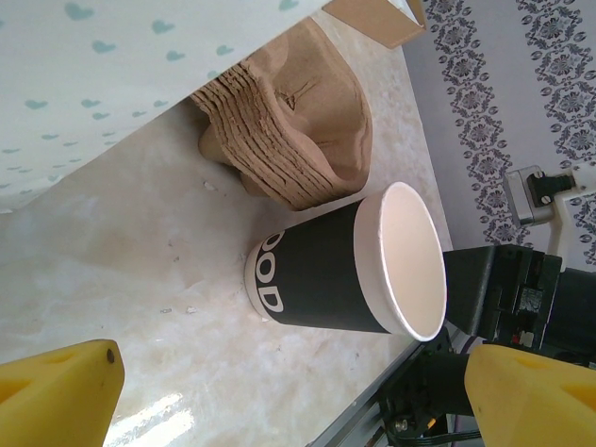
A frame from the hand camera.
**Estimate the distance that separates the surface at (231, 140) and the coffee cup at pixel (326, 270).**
About 3.4 in

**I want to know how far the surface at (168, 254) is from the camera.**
About 8.3 in

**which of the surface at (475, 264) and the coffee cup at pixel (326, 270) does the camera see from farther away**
The surface at (475, 264)

